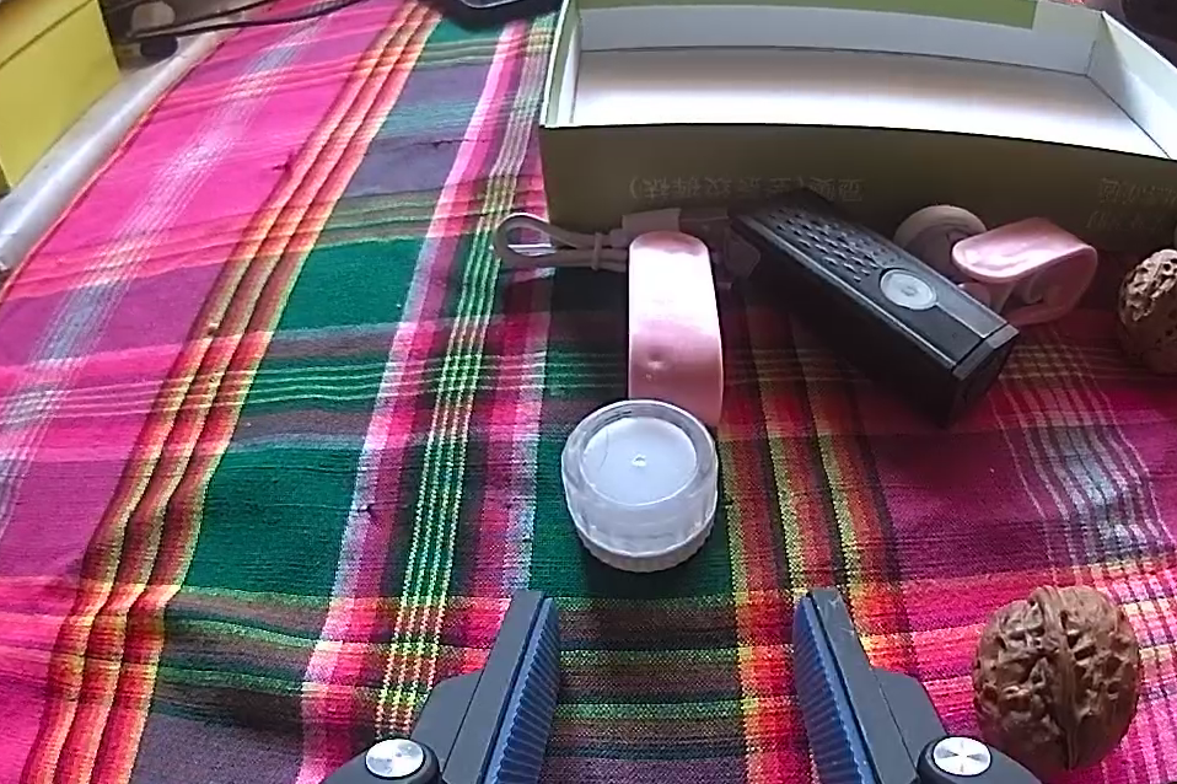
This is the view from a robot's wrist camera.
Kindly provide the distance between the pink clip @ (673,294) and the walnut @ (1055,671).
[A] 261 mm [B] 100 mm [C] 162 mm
[B] 100 mm
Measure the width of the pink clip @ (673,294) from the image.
18 mm
